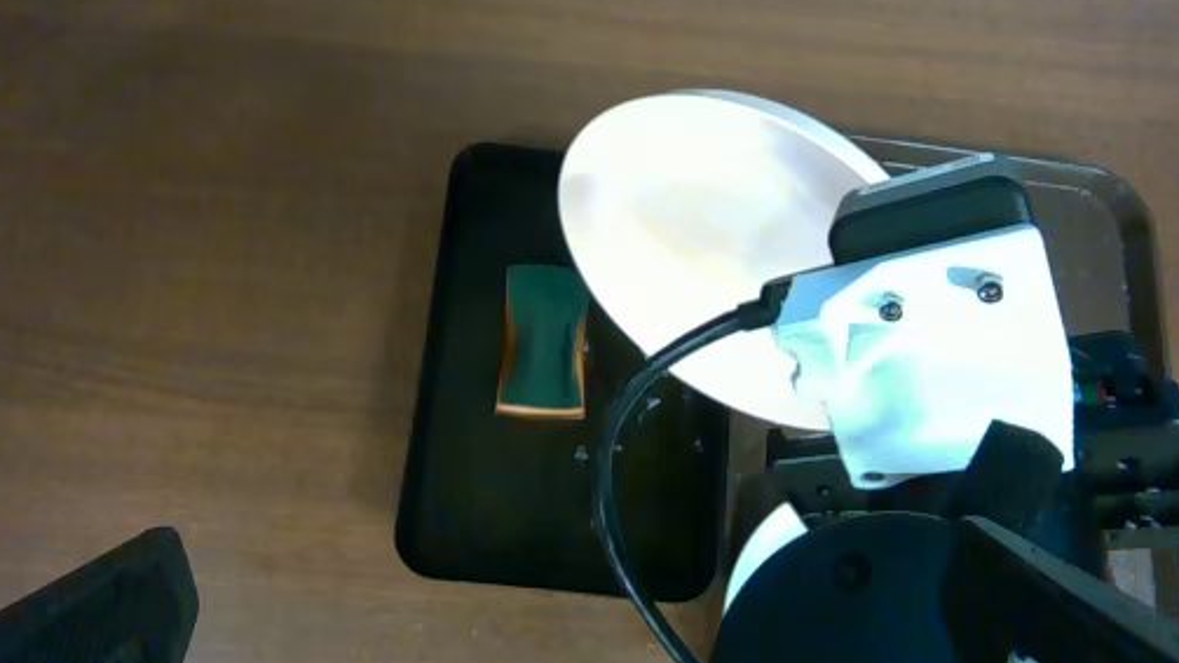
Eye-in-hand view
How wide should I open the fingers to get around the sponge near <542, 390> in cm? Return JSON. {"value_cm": 4.9}
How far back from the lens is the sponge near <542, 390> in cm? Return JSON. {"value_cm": 47.6}
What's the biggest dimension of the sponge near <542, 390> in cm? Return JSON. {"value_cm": 9.8}
